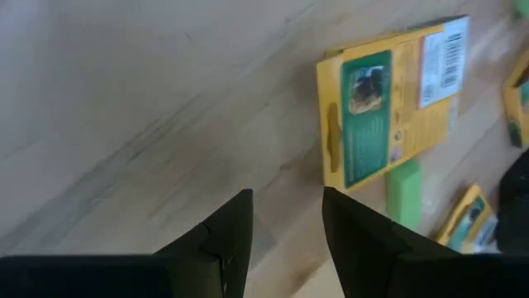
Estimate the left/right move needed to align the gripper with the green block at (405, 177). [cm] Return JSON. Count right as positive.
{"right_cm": 7.7}
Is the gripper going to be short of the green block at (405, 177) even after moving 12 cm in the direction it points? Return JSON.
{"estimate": false}
